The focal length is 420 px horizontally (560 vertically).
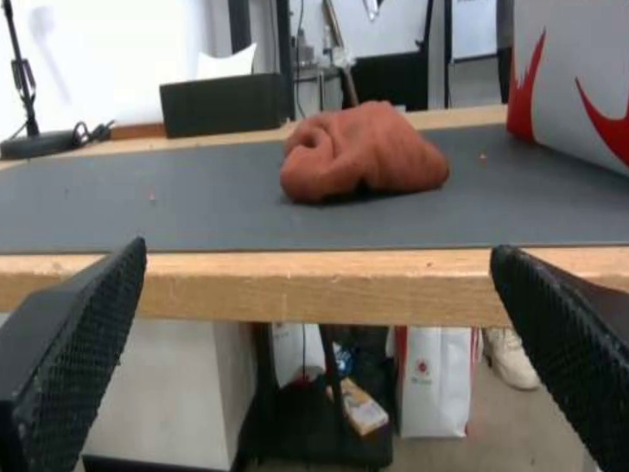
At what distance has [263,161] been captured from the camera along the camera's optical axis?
0.506 m

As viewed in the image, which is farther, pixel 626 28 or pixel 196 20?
pixel 196 20

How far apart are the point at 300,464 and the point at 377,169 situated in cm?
104.3

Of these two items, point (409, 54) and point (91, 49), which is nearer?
point (91, 49)

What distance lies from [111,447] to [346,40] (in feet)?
7.660

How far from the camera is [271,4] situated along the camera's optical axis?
1.257 metres

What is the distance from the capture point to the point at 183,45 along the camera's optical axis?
0.898 metres

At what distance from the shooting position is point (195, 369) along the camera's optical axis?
3.449ft

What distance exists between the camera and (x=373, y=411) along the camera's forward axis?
1219 mm

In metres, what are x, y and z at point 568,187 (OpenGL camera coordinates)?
(0.180, 0.026, -0.315)

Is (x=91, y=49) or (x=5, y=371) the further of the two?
(x=91, y=49)

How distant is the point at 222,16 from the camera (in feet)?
3.462

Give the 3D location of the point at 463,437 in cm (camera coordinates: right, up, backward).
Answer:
(42.1, -43.2, -123.5)

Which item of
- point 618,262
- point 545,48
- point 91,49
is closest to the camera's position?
point 618,262

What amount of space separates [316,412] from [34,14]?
3.499 feet

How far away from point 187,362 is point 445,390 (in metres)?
0.709

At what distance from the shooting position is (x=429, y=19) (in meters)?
2.553

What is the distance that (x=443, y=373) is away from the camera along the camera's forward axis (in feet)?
3.900

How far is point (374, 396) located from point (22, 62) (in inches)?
44.27

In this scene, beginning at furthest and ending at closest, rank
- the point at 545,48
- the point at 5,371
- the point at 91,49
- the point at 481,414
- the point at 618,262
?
the point at 481,414 → the point at 91,49 → the point at 545,48 → the point at 618,262 → the point at 5,371

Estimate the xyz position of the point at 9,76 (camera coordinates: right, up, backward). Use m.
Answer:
(-0.739, 0.291, -0.958)

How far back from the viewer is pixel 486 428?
1.256 metres

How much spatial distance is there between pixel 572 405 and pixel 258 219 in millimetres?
236
